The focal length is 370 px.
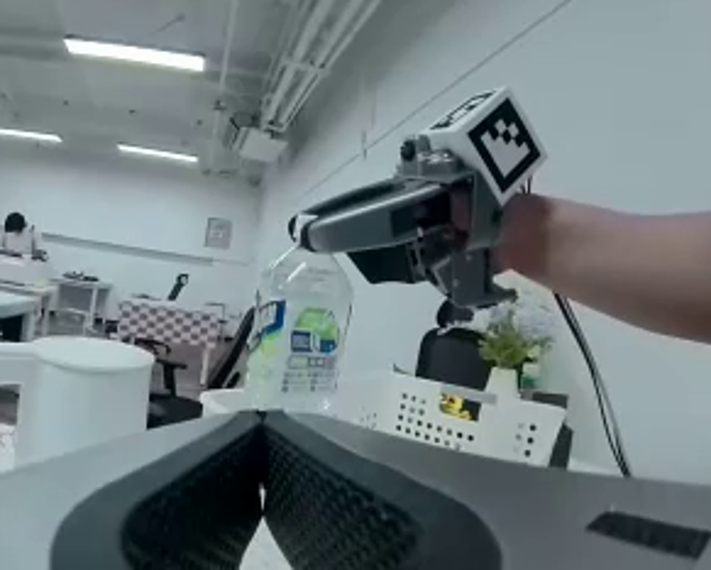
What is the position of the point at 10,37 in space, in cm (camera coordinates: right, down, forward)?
(-371.1, -273.4, 236.8)

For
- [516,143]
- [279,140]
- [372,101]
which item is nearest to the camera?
[516,143]

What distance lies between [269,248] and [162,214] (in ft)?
6.367

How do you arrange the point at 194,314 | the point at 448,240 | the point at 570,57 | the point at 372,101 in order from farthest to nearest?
the point at 194,314 → the point at 372,101 → the point at 570,57 → the point at 448,240

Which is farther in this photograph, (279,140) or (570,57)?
(279,140)

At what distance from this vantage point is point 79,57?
2977mm

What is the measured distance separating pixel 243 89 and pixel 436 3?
2859 mm

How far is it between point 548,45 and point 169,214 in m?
5.600

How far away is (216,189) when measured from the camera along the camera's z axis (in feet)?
18.413

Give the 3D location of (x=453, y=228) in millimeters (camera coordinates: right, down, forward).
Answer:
(76, -42, 286)

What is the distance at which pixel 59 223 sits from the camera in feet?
15.272

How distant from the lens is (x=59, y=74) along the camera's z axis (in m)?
3.184

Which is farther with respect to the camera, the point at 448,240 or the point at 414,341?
the point at 414,341

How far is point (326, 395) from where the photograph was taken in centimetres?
25.7

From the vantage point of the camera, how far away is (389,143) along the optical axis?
91.81 inches

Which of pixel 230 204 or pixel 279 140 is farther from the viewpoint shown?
pixel 230 204

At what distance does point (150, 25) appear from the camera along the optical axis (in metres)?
2.817

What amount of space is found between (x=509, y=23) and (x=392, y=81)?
1085 millimetres

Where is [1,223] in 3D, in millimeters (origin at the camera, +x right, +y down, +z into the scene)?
(-5733, -849, 4226)

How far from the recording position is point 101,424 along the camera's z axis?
29.7cm

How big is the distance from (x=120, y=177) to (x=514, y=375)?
20.073ft

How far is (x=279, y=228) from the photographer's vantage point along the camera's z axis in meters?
4.899

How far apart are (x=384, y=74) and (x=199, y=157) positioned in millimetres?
3799
